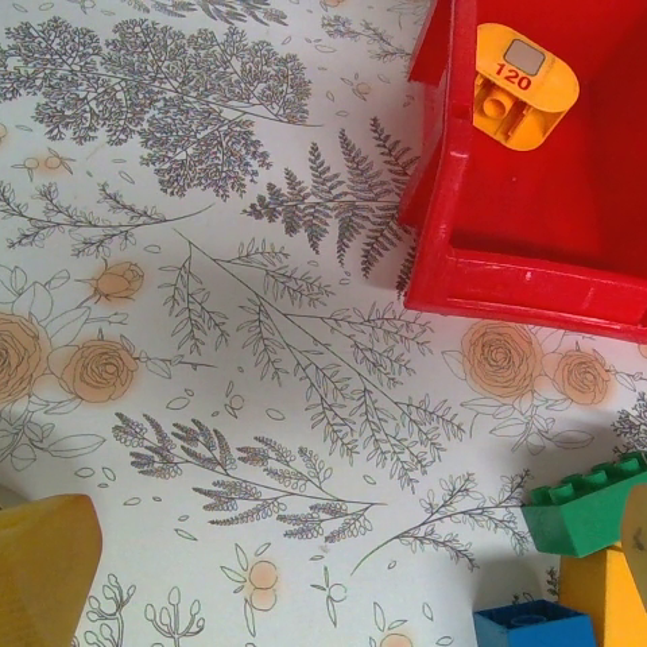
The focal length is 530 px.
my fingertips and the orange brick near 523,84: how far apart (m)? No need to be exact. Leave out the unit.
0.24

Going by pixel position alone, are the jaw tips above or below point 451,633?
above

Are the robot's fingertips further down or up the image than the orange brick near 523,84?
down

